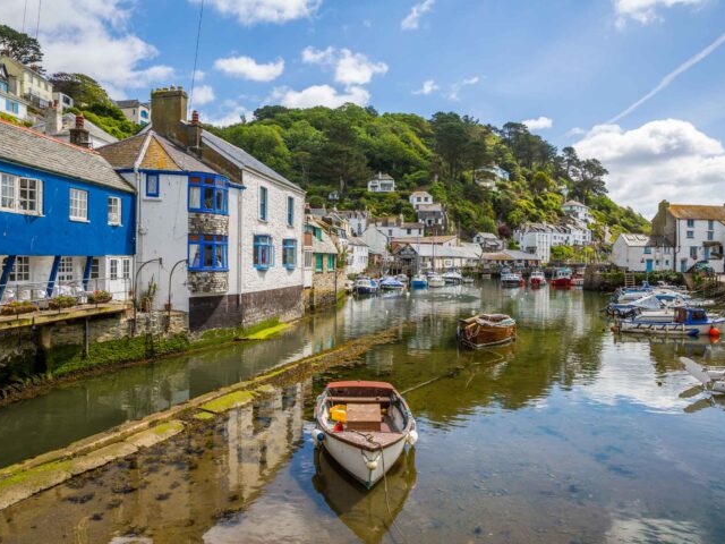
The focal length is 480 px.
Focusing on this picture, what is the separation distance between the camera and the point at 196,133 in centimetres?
2653

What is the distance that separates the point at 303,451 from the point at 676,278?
6660cm

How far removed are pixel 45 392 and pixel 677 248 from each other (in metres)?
76.2

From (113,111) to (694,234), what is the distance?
8872cm

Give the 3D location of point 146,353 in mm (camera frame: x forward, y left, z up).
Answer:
(20747, 9382, -3521)

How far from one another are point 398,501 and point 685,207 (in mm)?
75665

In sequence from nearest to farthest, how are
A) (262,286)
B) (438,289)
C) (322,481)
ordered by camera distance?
(322,481), (262,286), (438,289)

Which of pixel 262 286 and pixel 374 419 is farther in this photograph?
pixel 262 286

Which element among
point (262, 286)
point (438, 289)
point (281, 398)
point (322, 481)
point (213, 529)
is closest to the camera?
point (213, 529)

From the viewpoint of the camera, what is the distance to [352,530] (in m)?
9.16

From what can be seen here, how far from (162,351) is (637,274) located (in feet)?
213

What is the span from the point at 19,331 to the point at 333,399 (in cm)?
1103

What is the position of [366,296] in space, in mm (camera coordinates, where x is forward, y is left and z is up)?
(58853, -469, -2991)

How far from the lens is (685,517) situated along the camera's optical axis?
33.2 ft

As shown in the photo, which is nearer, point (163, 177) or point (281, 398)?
point (281, 398)

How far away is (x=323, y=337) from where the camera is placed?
29457mm

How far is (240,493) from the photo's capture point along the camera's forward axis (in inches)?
403

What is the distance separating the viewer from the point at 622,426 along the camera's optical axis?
15.1 m

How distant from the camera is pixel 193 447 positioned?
12315mm

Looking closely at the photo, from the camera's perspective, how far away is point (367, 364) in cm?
2239

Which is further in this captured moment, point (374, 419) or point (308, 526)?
point (374, 419)

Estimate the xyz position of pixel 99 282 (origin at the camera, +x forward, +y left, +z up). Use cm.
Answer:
(2091, 1155, -47)

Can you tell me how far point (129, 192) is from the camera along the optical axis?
21.7 meters
